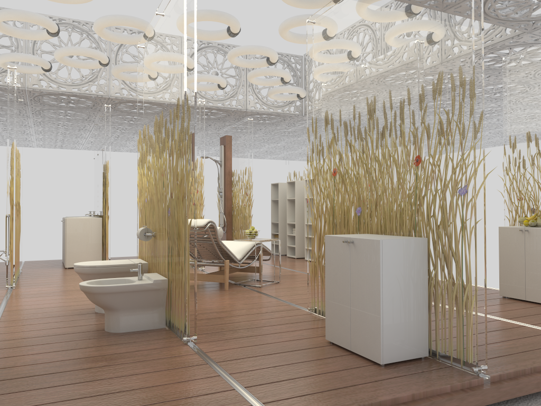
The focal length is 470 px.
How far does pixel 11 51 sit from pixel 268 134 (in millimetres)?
5916

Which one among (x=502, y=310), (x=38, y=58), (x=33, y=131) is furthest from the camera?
(x=33, y=131)

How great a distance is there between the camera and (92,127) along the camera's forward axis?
415 inches

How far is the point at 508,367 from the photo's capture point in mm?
2662

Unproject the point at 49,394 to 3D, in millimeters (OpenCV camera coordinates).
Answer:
(-1078, 936, 2290)

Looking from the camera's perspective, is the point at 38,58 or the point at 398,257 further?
the point at 38,58

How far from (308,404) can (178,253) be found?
1512mm

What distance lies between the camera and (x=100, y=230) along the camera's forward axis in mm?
7595

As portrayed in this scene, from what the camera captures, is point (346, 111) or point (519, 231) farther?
point (519, 231)

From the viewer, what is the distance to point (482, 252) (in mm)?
2572

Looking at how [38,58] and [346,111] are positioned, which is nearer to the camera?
[346,111]

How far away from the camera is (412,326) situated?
2.77 m

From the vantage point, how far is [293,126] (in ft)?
34.2

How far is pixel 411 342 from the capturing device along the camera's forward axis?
9.07 ft

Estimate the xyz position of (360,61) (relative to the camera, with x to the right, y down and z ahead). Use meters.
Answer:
(0.66, -1.05, 3.47)

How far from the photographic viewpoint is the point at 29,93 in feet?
24.7

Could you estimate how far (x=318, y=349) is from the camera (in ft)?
9.91

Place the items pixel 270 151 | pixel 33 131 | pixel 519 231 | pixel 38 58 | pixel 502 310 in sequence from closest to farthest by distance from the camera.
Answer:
1. pixel 502 310
2. pixel 519 231
3. pixel 38 58
4. pixel 33 131
5. pixel 270 151

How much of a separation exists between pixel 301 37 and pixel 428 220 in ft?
12.2

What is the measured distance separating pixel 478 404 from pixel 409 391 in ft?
1.35

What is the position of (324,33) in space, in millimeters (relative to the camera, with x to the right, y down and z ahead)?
(449, -1416, 3919)

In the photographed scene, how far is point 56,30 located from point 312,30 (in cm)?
325

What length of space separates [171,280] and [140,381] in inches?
42.5
